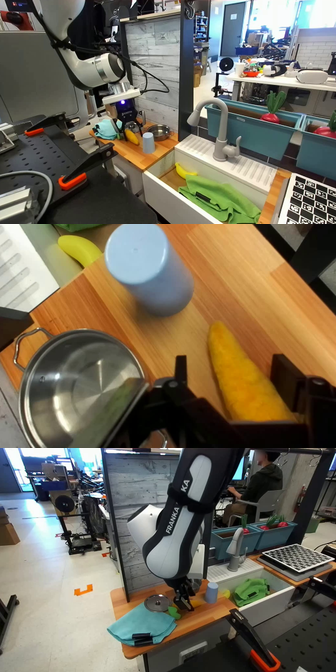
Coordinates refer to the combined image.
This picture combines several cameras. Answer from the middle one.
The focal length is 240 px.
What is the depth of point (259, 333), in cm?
19.5
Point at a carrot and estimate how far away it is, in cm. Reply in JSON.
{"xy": [244, 381], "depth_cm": 15.8}
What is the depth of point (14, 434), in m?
0.170
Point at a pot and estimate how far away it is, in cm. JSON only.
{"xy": [44, 400], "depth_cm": 18.1}
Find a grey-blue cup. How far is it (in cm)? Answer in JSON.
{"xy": [159, 276], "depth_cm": 14.2}
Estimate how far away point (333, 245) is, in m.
0.553
